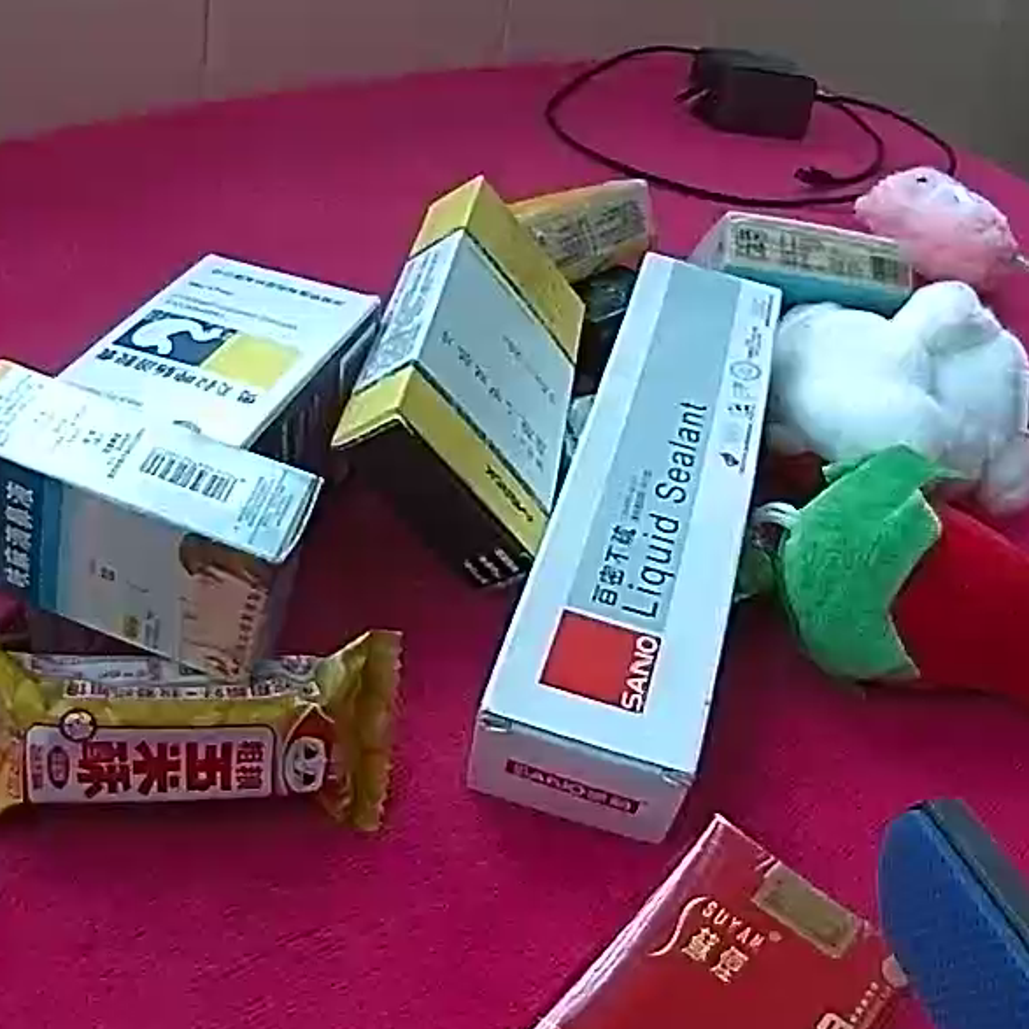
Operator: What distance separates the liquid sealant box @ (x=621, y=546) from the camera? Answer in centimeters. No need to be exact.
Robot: 23 centimeters
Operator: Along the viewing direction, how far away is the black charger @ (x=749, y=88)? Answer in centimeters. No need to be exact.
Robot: 56 centimeters
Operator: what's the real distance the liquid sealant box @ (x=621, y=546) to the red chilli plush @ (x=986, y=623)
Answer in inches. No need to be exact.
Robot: 4 inches
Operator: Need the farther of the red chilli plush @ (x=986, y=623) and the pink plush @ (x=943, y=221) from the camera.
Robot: the pink plush
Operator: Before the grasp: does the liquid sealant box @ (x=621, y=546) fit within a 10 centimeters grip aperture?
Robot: yes
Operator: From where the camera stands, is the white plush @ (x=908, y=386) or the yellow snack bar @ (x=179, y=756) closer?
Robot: the yellow snack bar
